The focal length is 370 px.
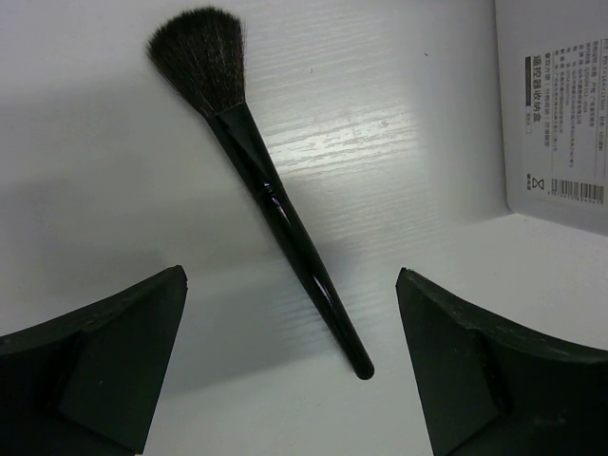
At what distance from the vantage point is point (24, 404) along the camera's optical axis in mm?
65

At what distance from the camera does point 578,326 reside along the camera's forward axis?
235 mm

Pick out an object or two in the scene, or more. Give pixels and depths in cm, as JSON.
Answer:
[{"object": "black makeup brush", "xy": [272, 185], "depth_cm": 16.3}]

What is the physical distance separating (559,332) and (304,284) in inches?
6.80

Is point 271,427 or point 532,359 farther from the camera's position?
point 271,427

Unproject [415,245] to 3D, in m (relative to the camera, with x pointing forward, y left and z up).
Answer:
(0.197, -0.057, -0.009)

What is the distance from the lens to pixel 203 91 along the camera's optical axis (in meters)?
0.150

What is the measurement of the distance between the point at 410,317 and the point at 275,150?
0.093 m

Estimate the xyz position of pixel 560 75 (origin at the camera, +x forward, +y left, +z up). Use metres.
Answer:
(0.151, -0.104, 0.063)

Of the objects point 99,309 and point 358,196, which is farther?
point 358,196

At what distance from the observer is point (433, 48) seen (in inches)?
6.95

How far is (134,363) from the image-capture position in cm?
10.5

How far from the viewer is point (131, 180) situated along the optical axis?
0.159 meters

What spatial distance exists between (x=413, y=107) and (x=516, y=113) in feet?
0.163

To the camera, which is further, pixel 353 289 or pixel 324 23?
pixel 353 289

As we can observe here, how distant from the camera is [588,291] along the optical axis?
0.759 feet

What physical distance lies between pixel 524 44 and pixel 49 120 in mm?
205

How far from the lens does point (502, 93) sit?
0.184 m
